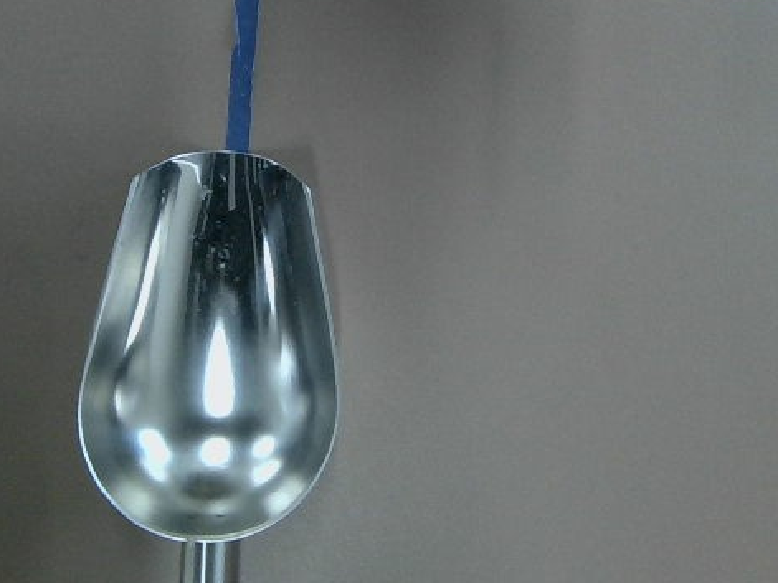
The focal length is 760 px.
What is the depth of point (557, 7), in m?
0.325
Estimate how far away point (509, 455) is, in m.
0.332
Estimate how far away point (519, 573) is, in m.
0.334
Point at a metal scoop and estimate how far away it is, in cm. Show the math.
Pixel: (207, 413)
Opposite edges: (85, 373), (334, 373)
Size in the image = 334 - 85 = 249 px
Physical size ≈ 9.6 cm
Distance = focal length * physical size / size in the image = 760 * 9.6 / 249 = 29.3 cm
